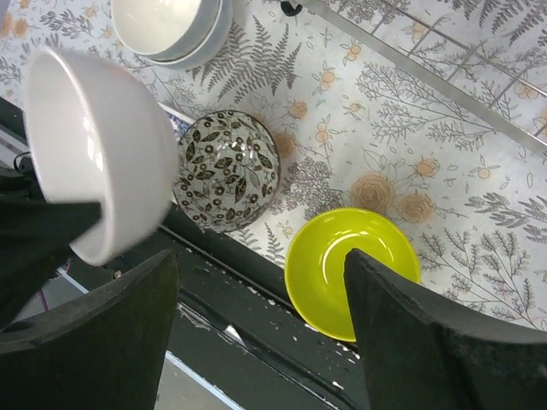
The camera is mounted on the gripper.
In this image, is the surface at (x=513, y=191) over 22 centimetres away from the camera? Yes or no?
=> yes
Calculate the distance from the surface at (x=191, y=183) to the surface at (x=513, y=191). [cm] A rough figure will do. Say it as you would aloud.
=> thirty centimetres
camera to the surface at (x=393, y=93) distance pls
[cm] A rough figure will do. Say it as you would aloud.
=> thirty-seven centimetres
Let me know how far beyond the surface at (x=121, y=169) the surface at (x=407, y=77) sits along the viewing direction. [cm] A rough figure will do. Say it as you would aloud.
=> twenty centimetres
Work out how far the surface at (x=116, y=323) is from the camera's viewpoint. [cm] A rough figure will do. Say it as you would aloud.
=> nine centimetres
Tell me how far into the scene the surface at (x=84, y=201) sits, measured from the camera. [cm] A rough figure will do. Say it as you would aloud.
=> twenty-three centimetres
